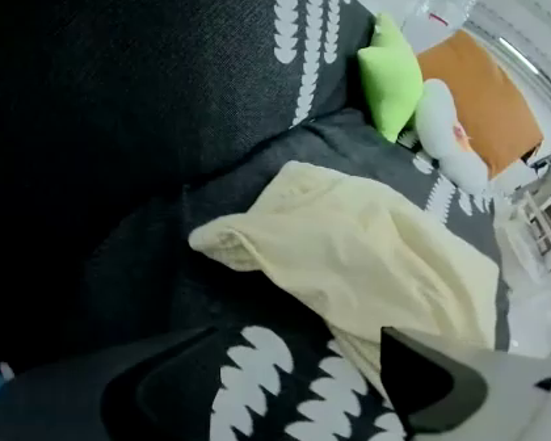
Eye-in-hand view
Question: depth of point 240,226
[a] 146 mm [b] 248 mm [c] 420 mm
Answer: [a] 146 mm

Question: Is point 307,133 in excess of 700 mm from the lens?
[a] No [b] Yes
Answer: [a] No

Question: What's the depth to point 370,227?
[a] 141 mm [b] 278 mm
Answer: [a] 141 mm

Question: Please report the distance between the lens and point 186,134.
[a] 379 mm [b] 185 mm
Answer: [b] 185 mm

